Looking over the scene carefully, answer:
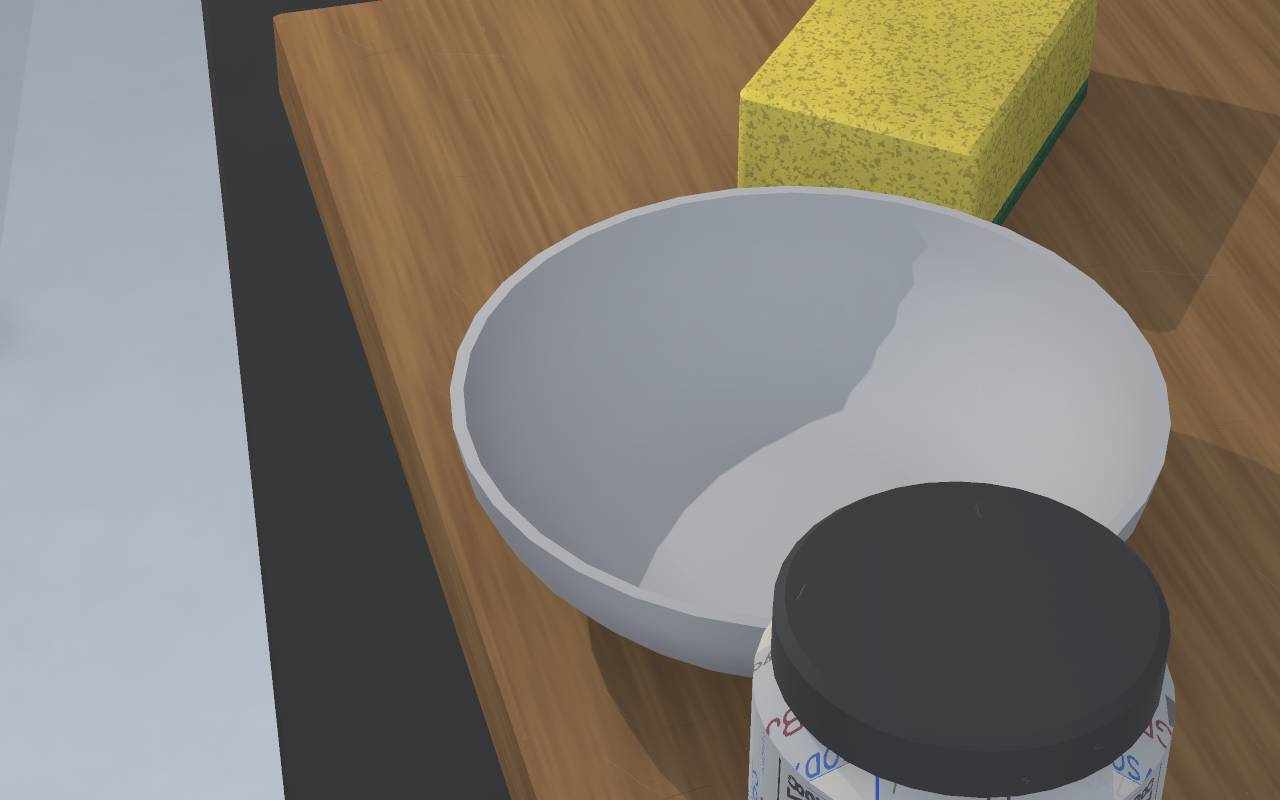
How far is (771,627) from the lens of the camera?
0.52 m

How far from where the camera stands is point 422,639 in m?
1.14

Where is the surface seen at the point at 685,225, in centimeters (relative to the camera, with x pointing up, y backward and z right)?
(4.2, -69.3, 1.1)

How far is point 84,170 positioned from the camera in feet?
6.78

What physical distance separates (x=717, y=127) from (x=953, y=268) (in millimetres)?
130

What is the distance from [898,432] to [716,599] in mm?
74

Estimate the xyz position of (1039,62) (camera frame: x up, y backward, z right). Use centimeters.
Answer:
(8.9, -75.3, 10.5)

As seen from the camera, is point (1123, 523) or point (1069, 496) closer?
point (1123, 523)

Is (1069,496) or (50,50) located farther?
(50,50)

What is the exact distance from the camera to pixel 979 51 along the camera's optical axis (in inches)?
29.70

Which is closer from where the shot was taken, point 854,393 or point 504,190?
point 854,393

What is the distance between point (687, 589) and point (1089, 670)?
0.17 meters

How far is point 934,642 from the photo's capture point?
493mm

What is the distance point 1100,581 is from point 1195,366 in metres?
0.22

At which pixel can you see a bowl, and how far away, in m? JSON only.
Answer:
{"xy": [783, 395], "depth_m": 0.695}

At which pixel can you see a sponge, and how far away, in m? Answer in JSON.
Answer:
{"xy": [918, 99], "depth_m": 0.736}

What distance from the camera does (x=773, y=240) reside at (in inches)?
27.52

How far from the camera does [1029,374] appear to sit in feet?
2.22

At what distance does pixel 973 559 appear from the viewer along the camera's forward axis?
510 millimetres
